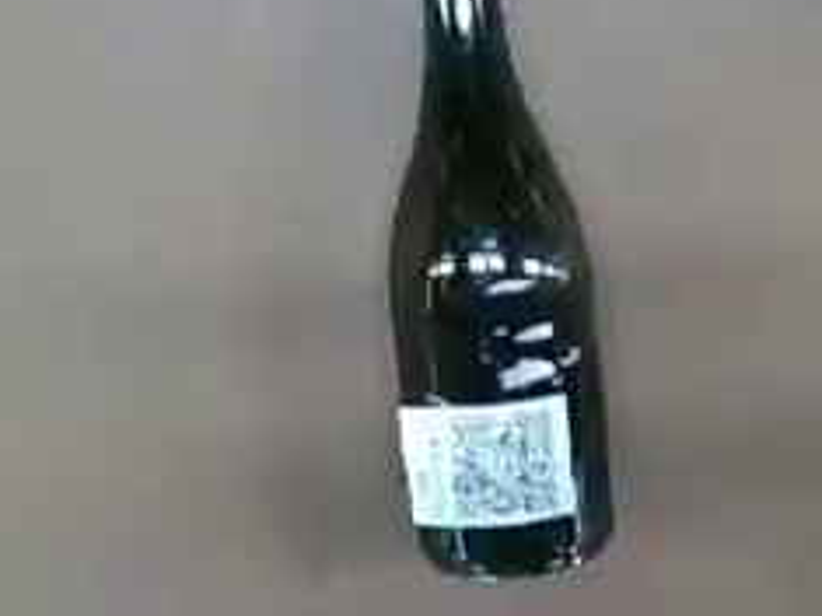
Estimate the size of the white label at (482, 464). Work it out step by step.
Real size ≈ 6.6 cm
Opposite edges: (406, 471), (570, 458)
Apparent size = √((570 − 406)² + (471 − 458)²) = 165 px
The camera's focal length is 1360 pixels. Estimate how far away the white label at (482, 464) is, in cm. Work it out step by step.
Distance from the camera = focal length × real size ÷ apparent size = 1360 × 6.6 ÷ 165 = 54.4 cm
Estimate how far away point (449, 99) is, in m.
0.542
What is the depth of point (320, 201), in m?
0.598
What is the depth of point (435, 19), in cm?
54.0
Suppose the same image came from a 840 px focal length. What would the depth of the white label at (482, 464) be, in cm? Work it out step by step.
Distance from the camera = focal length × real size ÷ apparent size = 840 × 6.6 ÷ 165 = 33.6 cm
